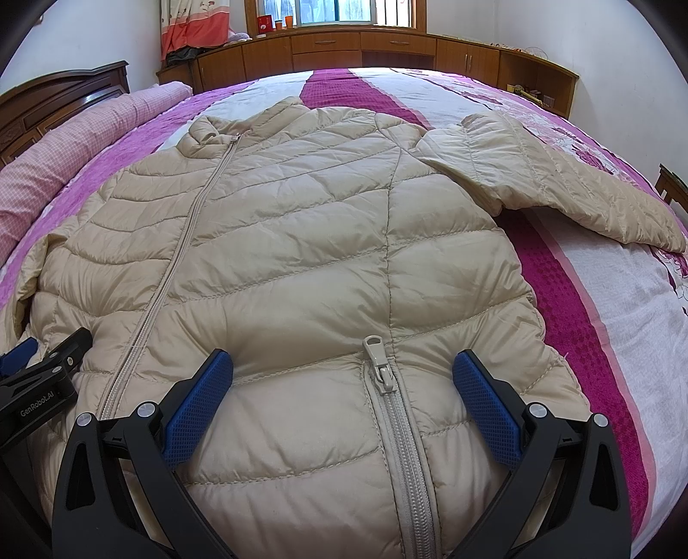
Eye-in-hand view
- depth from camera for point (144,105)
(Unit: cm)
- Maybe 71.8 centimeters.
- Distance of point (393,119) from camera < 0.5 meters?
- Yes.
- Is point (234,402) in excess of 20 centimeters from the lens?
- No.
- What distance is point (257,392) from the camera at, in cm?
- It's about 9.2 centimeters away.
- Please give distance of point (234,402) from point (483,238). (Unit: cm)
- I'd say 14.4 centimeters.
